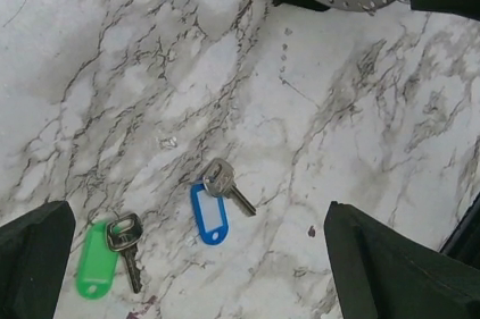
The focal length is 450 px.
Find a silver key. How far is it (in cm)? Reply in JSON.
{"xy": [218, 175], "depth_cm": 30.5}
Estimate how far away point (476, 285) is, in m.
0.080
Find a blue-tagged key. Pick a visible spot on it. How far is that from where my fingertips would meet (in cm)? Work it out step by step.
Where the fingertips would meet: at (198, 214), depth ~ 14.9 cm
Blue-tagged key: at (210, 217), depth ~ 30.6 cm
Forward = object depth - fingertip depth = 30.6 - 14.9 = 15.7 cm
Right of the fingertips ~ 0.1 cm
Down from the fingertips ~ 2.2 cm
Distance = sqrt(forward**2 + right**2 + down**2) = sqrt(15.7**2 + 0.1**2 + 2.2**2) = 15.9 cm
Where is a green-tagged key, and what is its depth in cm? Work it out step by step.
Location: (97, 266)
Edge pixels: (91, 299), (106, 223)
Size in the image = sqrt((106 - 91)**2 + (299 - 223)**2) = 77 px
Physical size ~ 4.8 cm
Distance from the camera = focal length * physical size / size in the image = 450 * 4.8 / 77 = 28.1 cm
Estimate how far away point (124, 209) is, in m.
0.278
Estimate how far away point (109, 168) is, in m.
0.270
